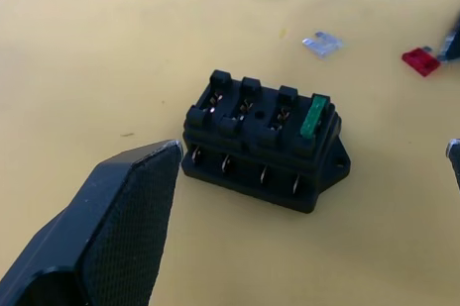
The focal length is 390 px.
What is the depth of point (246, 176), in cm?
17.0
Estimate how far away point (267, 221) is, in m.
0.18
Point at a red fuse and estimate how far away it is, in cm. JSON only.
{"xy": [418, 58], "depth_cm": 22.3}
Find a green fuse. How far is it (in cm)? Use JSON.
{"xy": [312, 118], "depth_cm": 15.6}
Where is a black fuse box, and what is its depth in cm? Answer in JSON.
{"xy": [264, 143], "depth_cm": 15.8}
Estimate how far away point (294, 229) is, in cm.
17.3
